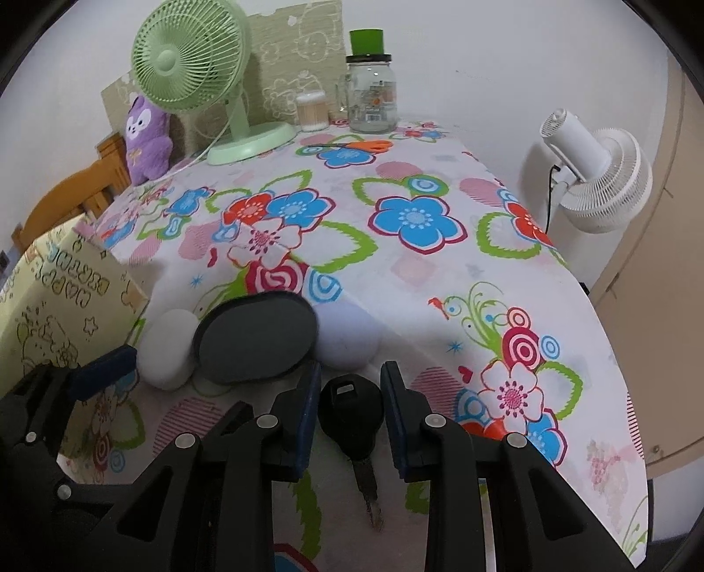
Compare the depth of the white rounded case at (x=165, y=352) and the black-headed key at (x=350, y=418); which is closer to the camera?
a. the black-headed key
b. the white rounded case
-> a
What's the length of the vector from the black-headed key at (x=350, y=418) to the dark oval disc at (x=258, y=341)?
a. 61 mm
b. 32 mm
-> a
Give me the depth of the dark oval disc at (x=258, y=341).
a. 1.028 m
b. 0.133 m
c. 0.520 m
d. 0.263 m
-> b
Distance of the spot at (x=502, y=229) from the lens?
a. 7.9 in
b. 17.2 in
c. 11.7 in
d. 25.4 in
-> a
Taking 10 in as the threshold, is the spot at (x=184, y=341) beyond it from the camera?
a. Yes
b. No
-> b
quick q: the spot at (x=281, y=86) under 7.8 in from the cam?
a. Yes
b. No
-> b
